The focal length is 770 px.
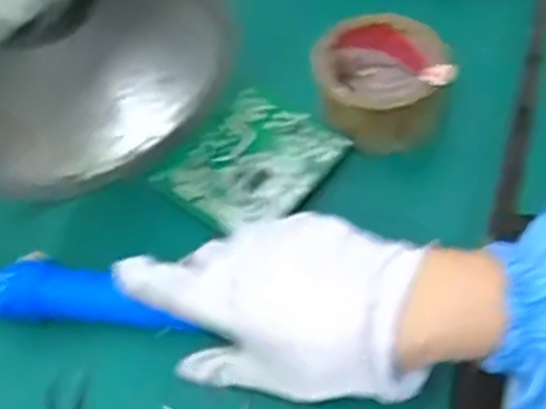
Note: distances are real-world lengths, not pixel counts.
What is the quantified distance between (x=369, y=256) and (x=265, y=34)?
0.385 metres

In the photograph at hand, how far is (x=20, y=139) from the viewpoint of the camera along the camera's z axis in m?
0.523

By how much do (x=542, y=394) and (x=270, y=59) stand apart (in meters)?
0.451

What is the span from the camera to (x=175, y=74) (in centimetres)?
50.7

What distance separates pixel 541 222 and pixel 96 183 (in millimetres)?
289

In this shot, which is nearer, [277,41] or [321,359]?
[321,359]

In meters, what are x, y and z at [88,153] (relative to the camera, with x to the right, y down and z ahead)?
(-0.119, -0.034, 0.524)

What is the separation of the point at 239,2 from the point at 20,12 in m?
0.357

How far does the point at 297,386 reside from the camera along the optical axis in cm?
38.7

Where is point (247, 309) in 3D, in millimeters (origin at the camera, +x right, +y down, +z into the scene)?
(-12, 50, 381)

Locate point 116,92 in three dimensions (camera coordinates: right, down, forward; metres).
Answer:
(-0.101, -0.074, 0.520)

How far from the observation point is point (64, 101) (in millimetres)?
523

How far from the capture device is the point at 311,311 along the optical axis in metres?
0.371

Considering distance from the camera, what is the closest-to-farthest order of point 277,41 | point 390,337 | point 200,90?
point 390,337 < point 200,90 < point 277,41

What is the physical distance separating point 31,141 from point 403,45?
257 millimetres

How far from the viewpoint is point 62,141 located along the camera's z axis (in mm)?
525

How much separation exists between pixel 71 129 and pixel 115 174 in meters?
0.041

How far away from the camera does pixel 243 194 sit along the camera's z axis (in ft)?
1.611

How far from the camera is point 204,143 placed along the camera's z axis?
0.518 meters

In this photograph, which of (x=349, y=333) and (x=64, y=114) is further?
(x=64, y=114)

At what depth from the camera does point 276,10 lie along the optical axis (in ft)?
2.313

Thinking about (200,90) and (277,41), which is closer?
(200,90)

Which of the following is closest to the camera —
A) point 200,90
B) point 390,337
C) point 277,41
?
point 390,337
